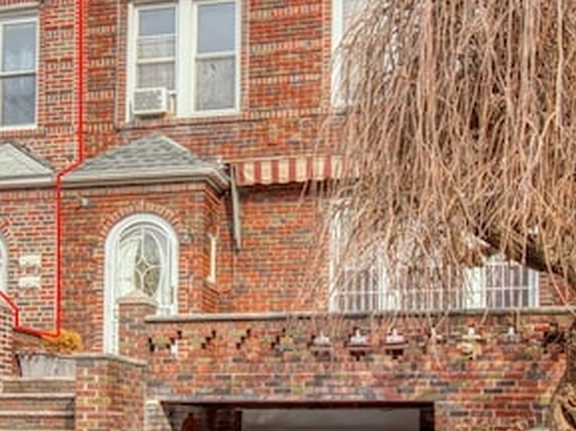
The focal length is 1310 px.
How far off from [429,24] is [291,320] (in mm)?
4184

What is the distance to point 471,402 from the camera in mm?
12006

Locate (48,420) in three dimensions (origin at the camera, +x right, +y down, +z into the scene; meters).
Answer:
(-2.35, 2.01, 12.84)

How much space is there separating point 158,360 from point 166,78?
5489 millimetres

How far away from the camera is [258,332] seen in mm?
12778

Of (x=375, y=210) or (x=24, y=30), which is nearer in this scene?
(x=375, y=210)

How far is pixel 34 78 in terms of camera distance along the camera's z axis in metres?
17.9

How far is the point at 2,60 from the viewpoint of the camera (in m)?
18.2

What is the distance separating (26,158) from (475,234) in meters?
9.79

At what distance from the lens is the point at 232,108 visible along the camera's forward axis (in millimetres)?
17172

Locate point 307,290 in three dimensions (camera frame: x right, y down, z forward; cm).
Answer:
(14, 54, 958)

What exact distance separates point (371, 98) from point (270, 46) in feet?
26.8

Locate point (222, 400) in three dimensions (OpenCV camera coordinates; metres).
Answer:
(-0.64, 1.79, 12.78)

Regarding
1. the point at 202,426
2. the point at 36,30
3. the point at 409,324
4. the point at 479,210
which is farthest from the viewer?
the point at 36,30

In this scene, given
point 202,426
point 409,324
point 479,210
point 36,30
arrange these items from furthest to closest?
1. point 36,30
2. point 202,426
3. point 409,324
4. point 479,210

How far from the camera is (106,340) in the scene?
1632 cm

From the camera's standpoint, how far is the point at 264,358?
41.9 feet

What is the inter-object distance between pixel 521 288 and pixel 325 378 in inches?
147

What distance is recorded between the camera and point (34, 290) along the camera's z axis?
54.5 ft

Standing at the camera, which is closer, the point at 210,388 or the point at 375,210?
the point at 375,210

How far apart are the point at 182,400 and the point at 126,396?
638 mm

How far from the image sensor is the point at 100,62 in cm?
1764

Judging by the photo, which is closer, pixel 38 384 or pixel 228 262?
pixel 38 384
